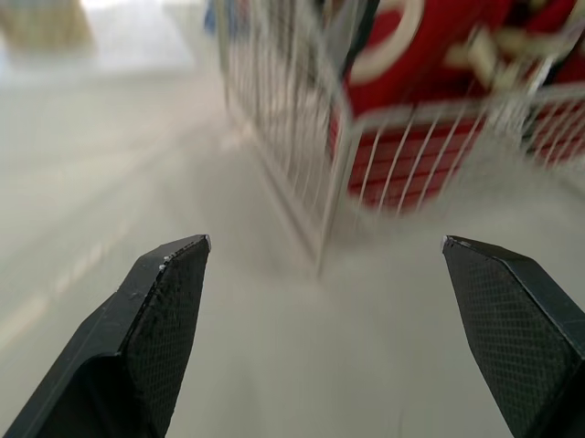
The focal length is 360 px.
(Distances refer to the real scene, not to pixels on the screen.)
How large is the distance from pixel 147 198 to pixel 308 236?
120 millimetres

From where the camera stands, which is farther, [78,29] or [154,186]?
[78,29]

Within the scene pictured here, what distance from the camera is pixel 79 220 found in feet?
0.784

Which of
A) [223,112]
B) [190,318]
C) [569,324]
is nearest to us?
[569,324]

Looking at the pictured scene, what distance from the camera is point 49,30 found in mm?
429

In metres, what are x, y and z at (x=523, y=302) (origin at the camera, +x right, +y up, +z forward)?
(0.043, -0.016, 0.067)

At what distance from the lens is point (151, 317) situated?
6.3 cm

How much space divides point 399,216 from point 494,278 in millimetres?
184

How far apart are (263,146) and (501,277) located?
0.255 m

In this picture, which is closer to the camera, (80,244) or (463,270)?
(463,270)

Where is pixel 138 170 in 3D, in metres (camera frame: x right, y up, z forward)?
(-0.122, 0.036, 0.280)

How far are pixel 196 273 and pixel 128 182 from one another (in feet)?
0.693

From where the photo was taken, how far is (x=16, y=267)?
20.9cm

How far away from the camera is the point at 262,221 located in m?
0.246

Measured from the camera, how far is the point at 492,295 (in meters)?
0.076

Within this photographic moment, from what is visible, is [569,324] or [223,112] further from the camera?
[223,112]

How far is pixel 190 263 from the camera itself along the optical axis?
8.4 centimetres

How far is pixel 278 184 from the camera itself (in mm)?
275

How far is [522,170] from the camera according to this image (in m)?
0.309

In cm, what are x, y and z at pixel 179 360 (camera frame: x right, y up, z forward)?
(-2.4, -3.1, 7.6)

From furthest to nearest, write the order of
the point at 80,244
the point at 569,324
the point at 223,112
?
the point at 223,112 → the point at 80,244 → the point at 569,324

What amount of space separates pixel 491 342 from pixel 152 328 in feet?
0.224

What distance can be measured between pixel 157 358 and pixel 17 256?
20.6 cm
